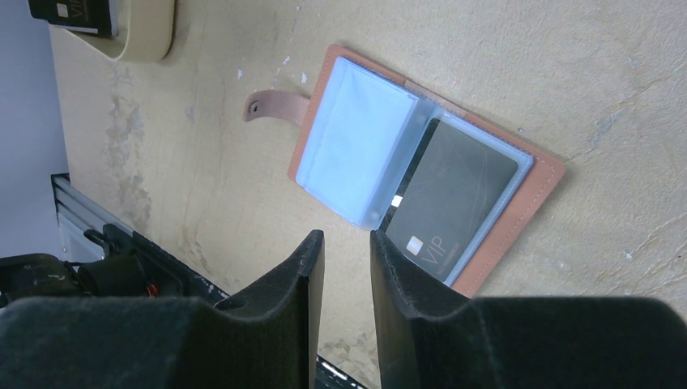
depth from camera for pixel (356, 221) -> I'd say 24 cm.
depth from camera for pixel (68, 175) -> I'd say 60 cm.
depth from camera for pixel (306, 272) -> I'd say 10 cm.
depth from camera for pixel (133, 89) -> I'd say 40 cm.
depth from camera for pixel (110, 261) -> I'd say 42 cm.
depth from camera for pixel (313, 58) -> I'd say 25 cm.
